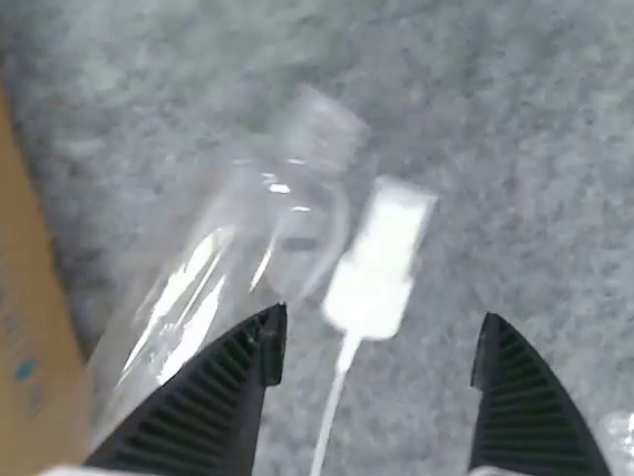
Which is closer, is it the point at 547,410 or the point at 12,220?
the point at 547,410

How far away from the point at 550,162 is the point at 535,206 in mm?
13

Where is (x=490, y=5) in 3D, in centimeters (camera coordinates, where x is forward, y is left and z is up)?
(13.0, -4.5, 6.0)

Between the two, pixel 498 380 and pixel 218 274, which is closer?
pixel 498 380

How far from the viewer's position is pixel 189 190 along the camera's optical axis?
15.3 cm

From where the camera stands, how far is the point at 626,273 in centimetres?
15.0

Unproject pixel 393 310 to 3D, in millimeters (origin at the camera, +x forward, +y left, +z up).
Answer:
(146, -22, -21)

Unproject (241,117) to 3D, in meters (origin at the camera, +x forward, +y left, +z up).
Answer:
(0.145, 0.022, 0.034)

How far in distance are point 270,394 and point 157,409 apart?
0.084 metres

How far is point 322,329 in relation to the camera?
164 mm

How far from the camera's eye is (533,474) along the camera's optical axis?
77mm

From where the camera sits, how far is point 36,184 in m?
0.155

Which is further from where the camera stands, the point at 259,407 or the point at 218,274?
the point at 218,274

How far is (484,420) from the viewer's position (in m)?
0.090

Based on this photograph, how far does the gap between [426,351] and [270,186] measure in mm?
74

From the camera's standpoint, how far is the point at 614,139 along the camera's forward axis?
5.42 inches

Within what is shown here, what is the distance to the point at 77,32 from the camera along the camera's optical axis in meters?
0.142

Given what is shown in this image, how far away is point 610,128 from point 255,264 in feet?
0.360

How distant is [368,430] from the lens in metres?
0.175

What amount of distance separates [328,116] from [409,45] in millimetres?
29

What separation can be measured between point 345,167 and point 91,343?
0.104m
